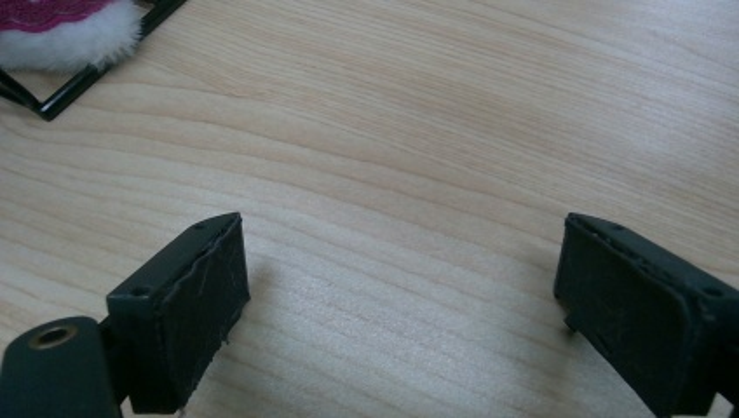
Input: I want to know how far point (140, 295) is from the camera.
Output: 5.8 cm
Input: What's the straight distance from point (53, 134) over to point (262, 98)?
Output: 7.0 cm
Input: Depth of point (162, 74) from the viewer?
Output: 13.9 cm
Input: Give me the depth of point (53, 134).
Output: 12.5 cm
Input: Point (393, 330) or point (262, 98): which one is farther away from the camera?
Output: point (262, 98)
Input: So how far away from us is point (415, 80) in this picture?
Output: 13.7 cm
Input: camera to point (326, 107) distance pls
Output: 13.1 cm
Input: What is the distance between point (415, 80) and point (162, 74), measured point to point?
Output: 9.3 cm
